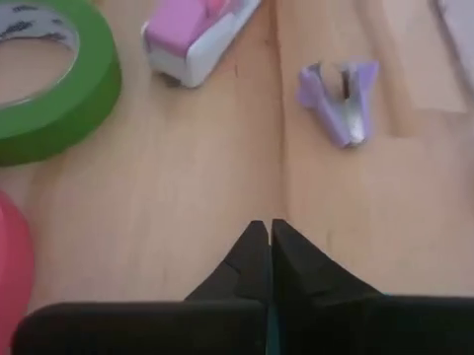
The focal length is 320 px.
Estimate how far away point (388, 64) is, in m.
0.237
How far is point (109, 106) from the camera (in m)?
0.187
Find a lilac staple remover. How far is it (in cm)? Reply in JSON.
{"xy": [343, 111], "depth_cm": 19.3}
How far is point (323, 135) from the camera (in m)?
0.201
